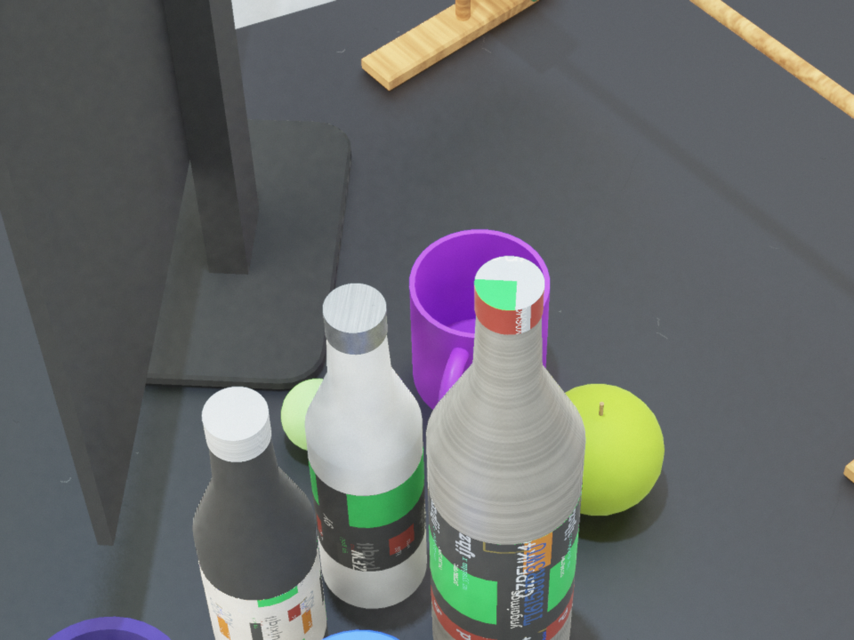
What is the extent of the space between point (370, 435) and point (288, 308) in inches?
10.08

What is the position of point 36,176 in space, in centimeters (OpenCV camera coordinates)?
(-16.1, -5.9, 78.8)

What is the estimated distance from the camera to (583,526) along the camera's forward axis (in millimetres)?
1093

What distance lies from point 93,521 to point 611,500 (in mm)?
290

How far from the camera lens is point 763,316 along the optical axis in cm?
118.6

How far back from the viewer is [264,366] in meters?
1.156

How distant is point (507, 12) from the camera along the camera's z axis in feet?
4.424

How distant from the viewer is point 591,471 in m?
1.049

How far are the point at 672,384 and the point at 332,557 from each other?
9.83 inches

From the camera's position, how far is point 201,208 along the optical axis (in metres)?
1.155

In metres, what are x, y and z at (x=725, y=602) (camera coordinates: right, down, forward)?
(0.166, 0.157, 1.061)

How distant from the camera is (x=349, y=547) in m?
1.015

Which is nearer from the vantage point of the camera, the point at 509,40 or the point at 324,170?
the point at 324,170

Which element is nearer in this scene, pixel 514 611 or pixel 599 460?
pixel 514 611

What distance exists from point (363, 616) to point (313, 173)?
1.076 feet

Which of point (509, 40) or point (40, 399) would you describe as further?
point (509, 40)

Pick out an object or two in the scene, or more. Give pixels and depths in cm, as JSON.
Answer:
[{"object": "monitor", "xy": [116, 208], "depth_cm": 93.8}]

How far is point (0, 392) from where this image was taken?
1160mm
